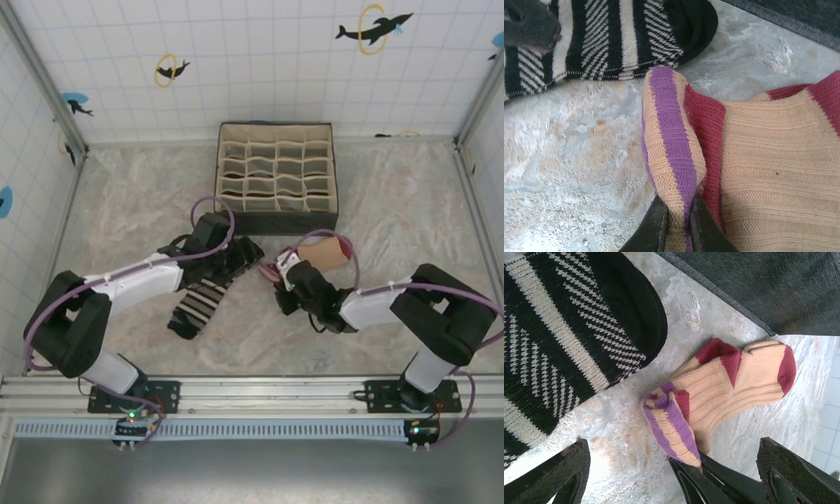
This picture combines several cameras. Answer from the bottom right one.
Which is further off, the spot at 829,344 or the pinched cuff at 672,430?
The spot at 829,344.
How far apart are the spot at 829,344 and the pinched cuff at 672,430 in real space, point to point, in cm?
49.8 centimetres.
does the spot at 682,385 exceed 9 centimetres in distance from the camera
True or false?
True.
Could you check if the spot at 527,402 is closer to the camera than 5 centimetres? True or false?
False.
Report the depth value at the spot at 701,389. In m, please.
0.188 metres.
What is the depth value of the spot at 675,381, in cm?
17.2 centimetres.
